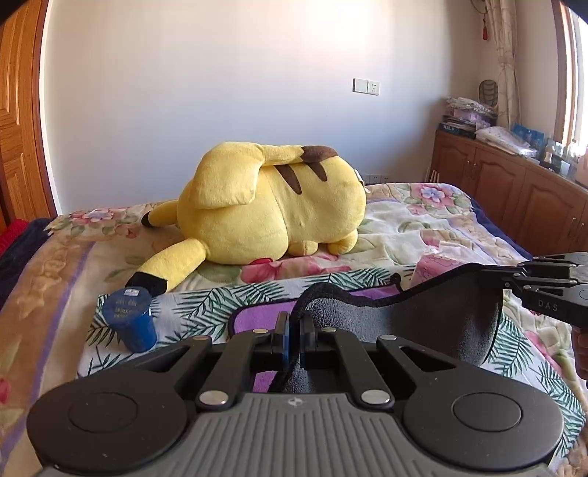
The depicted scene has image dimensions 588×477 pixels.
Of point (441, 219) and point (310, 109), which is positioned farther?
point (310, 109)

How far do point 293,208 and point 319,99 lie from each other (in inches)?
44.87

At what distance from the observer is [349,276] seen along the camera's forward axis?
469 mm

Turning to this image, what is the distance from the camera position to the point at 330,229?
0.55m

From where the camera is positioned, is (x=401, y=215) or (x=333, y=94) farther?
(x=333, y=94)

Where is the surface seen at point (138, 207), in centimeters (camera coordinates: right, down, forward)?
(-46.7, -14.0, 70.3)

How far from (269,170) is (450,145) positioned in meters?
1.53

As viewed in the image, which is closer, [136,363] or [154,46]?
[136,363]

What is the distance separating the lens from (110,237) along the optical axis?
0.54 meters

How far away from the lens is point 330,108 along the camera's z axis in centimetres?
138.4

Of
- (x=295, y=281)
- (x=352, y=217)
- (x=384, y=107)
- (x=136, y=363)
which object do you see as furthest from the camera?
(x=384, y=107)

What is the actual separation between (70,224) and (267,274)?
1.848 feet

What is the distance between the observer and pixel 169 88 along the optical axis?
1106mm

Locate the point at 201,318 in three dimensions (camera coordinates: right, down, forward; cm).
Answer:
(-13.4, 9.1, 36.3)

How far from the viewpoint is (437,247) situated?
62.4 centimetres

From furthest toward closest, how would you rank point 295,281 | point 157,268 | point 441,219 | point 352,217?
point 441,219, point 352,217, point 295,281, point 157,268

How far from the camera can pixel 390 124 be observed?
1499 millimetres

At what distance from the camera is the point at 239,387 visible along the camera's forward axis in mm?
64

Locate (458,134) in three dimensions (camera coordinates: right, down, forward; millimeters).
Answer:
(1033, -772, 1408)

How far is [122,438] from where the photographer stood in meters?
0.04

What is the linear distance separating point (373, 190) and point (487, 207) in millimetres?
951

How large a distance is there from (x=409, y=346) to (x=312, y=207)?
17.86 inches

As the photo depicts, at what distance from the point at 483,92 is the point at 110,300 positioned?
91.49 inches
